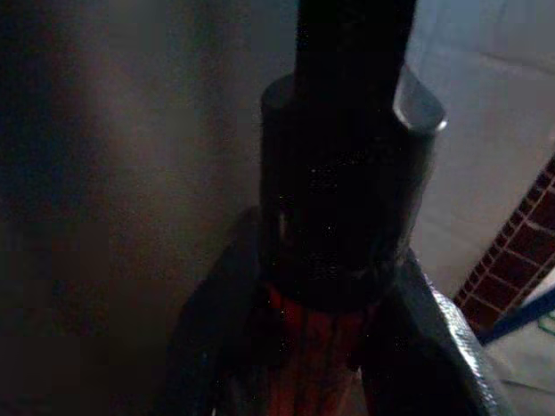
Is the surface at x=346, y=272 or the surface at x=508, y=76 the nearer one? Out of the surface at x=346, y=272 and the surface at x=508, y=76, closest to the camera is the surface at x=346, y=272.
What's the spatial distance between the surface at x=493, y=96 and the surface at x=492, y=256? The surface at x=493, y=96 and the surface at x=492, y=256 are 21.8cm apart.
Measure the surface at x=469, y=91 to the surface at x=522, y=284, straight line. The straight-line distance between the surface at x=469, y=91 and the surface at x=522, y=284 is 27.2cm.
